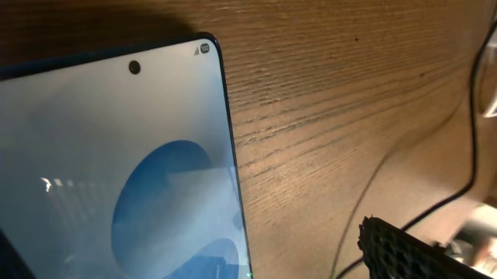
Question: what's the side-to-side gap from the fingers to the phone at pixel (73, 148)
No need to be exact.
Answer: 5 cm to the left.

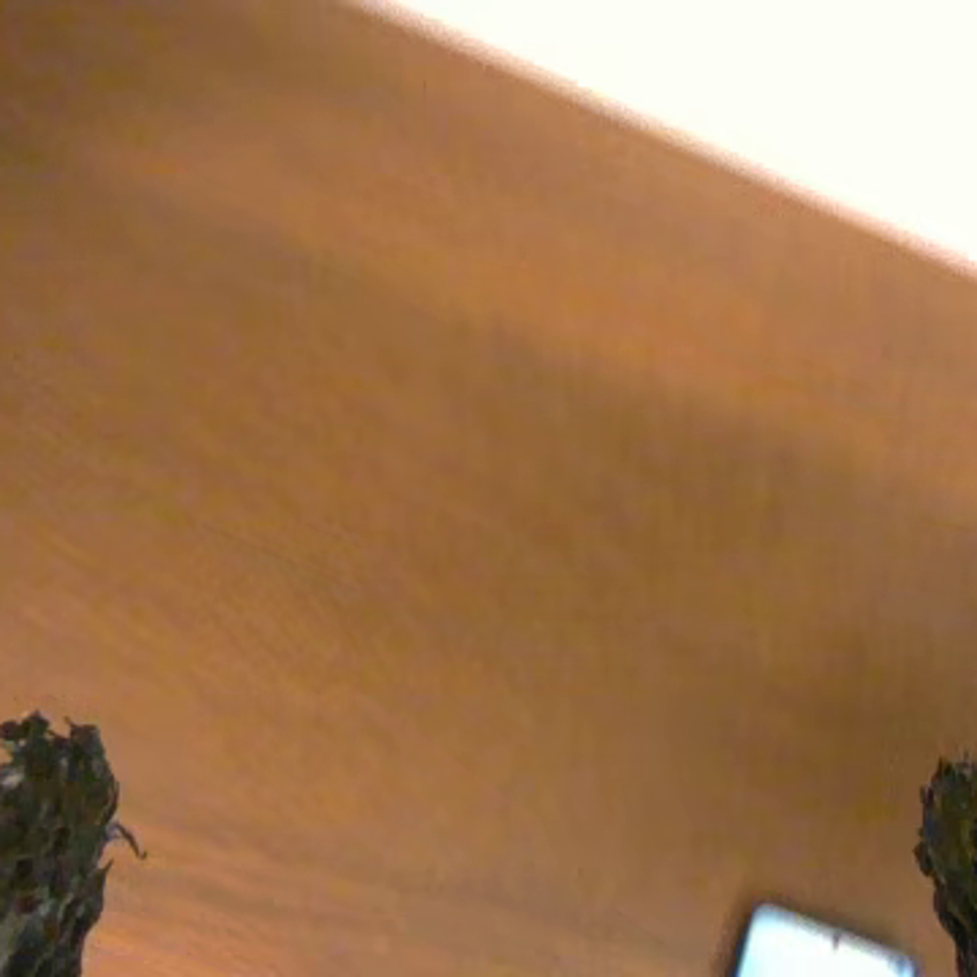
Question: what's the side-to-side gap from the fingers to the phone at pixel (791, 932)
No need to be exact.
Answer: 11 cm to the right.

